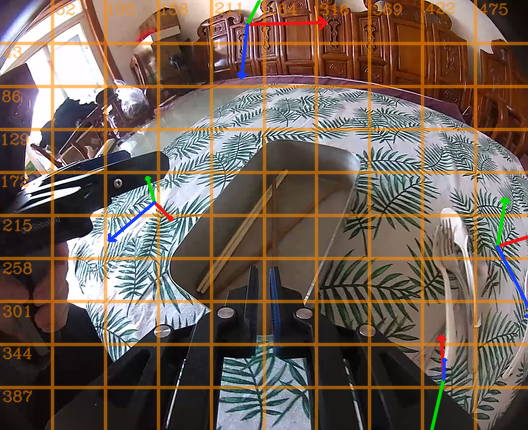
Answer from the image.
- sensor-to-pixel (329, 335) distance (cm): 6.4
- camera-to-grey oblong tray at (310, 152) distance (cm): 23.8
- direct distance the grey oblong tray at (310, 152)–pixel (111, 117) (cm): 164.3
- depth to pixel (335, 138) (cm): 31.9
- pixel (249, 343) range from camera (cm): 6.7
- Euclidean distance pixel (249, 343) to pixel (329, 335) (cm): 3.0
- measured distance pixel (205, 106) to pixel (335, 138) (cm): 49.8
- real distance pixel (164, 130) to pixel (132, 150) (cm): 12.9
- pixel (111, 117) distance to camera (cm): 107.7
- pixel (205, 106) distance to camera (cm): 59.9
